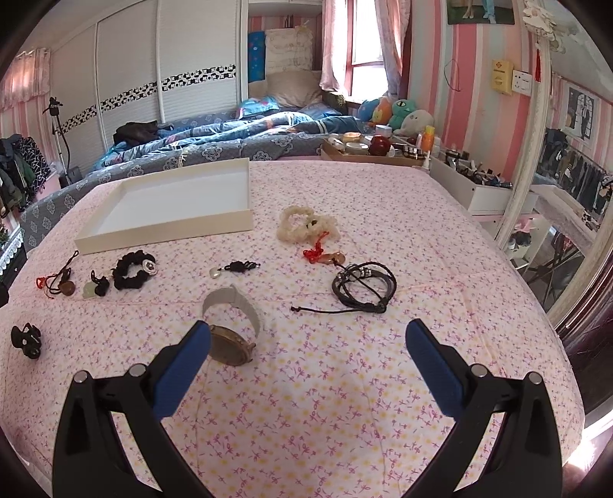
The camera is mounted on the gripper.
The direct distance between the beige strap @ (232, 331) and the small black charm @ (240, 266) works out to 0.11 m.
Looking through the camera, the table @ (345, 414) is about 0.15 m away.
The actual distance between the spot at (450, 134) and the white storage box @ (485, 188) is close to 0.50 m.
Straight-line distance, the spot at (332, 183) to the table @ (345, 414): 0.42 m.
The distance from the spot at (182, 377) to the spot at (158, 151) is 1.71 m.
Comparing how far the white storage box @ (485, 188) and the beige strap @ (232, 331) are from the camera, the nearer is the beige strap.
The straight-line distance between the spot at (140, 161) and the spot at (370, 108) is 1.40 m.
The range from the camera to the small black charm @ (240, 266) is 0.27 m.
